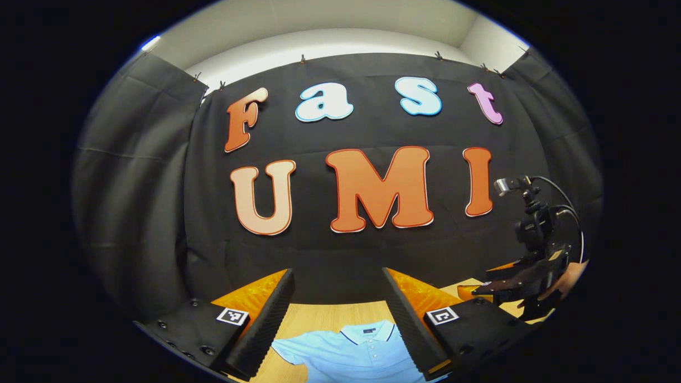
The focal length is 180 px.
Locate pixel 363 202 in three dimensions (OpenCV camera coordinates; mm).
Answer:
(82, 45, 633)

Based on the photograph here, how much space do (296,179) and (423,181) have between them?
1.571 feet

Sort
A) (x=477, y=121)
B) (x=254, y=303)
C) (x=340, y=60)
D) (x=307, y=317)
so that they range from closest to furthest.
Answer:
(x=254, y=303), (x=307, y=317), (x=477, y=121), (x=340, y=60)

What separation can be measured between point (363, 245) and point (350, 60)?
1017 mm

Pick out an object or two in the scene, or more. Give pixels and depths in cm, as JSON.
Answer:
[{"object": "table", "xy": [314, 319], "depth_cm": 52.4}]

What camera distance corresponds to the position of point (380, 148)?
64.6 centimetres

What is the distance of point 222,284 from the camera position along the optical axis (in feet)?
2.183

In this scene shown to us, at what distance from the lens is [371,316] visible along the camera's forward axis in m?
0.516

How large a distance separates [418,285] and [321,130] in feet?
2.237

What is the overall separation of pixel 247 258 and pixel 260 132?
0.653 meters

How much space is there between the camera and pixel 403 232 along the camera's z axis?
24.75 inches

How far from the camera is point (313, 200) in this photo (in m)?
0.658

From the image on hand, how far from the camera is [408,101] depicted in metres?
0.656

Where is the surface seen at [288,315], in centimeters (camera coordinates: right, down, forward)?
(-20.9, 57.9, 54.3)

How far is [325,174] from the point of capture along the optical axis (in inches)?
25.99

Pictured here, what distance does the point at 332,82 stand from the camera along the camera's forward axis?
27.89 inches

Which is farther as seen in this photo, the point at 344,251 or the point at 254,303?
the point at 344,251
